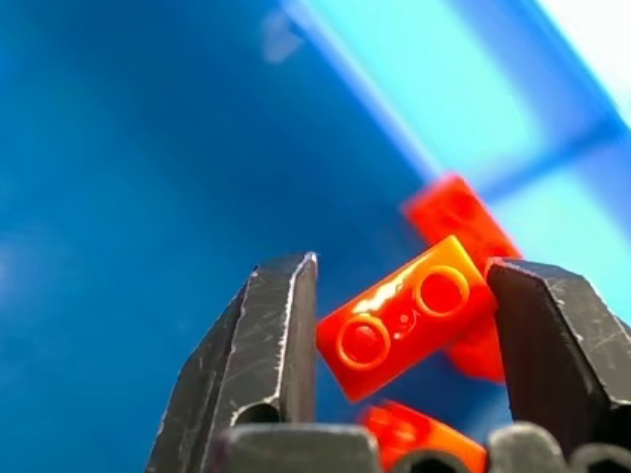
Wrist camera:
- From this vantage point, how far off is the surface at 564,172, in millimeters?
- around 130 millimeters
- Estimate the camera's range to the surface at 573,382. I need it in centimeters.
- around 6.6 centimeters
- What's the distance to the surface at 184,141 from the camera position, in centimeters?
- around 14.7 centimeters
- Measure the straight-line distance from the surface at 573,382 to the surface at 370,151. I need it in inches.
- around 3.9 inches
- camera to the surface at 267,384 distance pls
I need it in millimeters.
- around 64 millimeters
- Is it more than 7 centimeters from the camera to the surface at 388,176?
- yes
